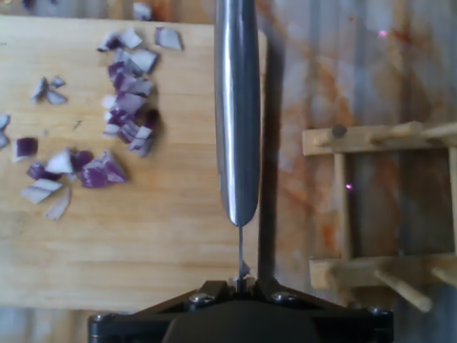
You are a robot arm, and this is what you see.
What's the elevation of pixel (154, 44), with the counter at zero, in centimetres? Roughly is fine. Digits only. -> 2
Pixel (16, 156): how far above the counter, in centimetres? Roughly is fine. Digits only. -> 2
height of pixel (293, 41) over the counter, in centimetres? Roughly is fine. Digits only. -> 0
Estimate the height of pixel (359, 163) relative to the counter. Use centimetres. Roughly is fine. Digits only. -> 0
